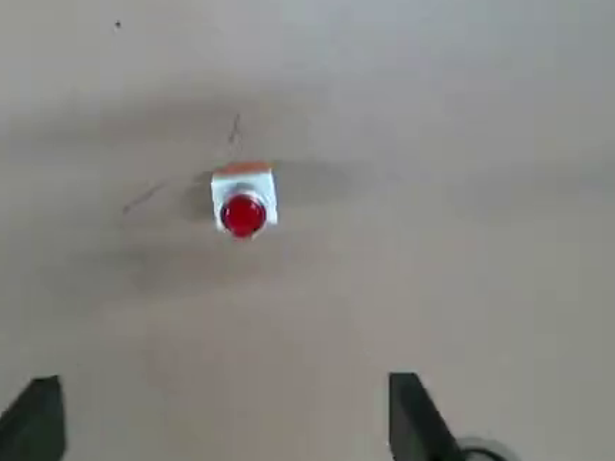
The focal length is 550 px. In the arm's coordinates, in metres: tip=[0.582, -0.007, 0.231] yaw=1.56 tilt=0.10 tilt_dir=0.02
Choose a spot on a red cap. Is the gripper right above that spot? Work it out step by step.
Red cap: pixel (241, 210)
Going straight down, the gripper lands at: (245, 228)
Offset right in the picture ~ -0.002 m
Offset up in the picture ~ 0.009 m
Picture right, in the arm's axes = (cos(yaw), sin(yaw)) = (cos(1.56), sin(1.56)) = (0.011, 1.000)
Picture up, in the arm's axes = (-sin(yaw), cos(yaw)) = (-1.000, 0.011)
Move = offset right * picture right + offset up * picture up = -0.002 * (0.011, 1.000) + 0.009 * (-1.000, 0.011) = (-0.009, -0.002) m
Goal = tip + move = (0.582, -0.007) + (-0.009, -0.002) = (0.573, -0.009) m
Length of the move = sqrt((-0.009)**2 + (-0.002)**2) = 0.009 m
Lined up (within 0.02 m)? 0.009 < 0.02, so yes
